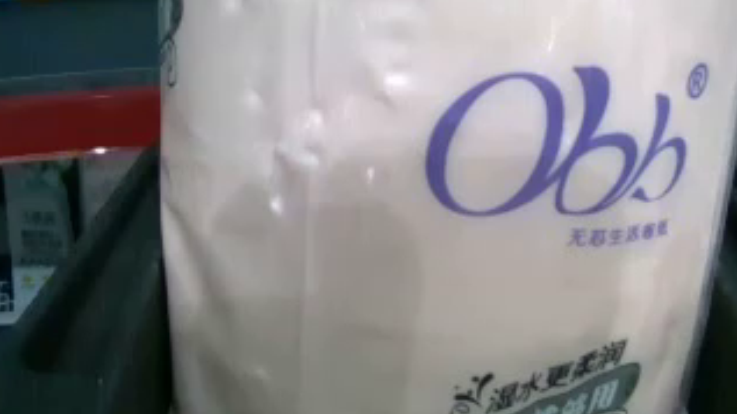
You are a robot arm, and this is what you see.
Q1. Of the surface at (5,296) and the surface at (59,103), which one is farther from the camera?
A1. The surface at (5,296).

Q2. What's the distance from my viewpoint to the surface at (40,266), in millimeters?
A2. 742 mm.

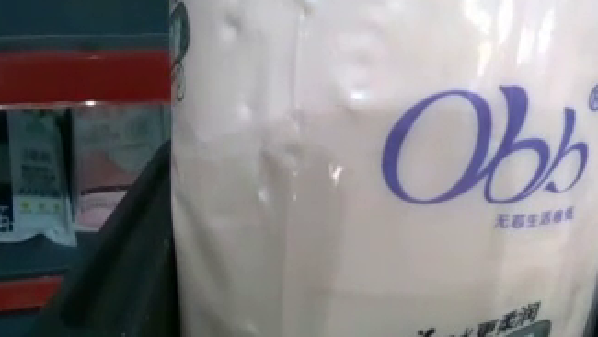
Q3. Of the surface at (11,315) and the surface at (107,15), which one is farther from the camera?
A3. The surface at (11,315).

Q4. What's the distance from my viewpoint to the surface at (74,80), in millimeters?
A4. 395 mm.

